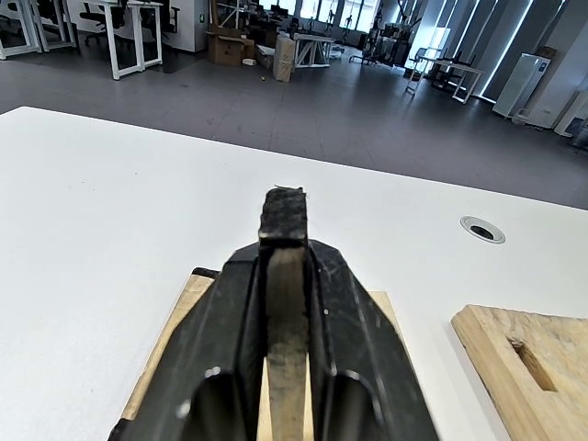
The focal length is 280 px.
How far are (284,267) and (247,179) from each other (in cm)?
31.6

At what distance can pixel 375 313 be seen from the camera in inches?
2.46

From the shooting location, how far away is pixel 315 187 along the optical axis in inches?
15.37

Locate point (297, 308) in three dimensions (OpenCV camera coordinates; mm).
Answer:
(1, 21, 78)

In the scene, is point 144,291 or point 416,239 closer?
point 144,291

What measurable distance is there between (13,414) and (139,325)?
74 mm

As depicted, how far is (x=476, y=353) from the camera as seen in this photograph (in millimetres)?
214

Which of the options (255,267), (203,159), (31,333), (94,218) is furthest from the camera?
(203,159)

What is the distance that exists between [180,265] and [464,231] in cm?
35.2

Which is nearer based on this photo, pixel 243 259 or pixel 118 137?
pixel 243 259

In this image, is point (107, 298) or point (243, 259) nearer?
point (243, 259)

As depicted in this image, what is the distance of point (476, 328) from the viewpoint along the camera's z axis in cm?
21.8

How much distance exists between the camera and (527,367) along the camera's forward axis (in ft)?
0.665

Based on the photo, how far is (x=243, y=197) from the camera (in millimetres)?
339

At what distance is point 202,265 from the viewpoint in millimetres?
246

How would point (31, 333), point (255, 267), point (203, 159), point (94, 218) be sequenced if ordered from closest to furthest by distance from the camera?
point (255, 267)
point (31, 333)
point (94, 218)
point (203, 159)

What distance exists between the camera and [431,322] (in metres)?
0.241

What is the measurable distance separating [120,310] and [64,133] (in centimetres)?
32.1

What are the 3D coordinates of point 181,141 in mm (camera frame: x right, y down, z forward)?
(-172, -142, 422)

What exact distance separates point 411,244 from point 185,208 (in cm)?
26.1

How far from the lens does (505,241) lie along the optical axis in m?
0.372

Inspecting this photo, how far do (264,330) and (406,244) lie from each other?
283 mm

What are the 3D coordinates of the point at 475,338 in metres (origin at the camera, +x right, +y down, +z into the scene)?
(0.140, 0.080, 0.217)
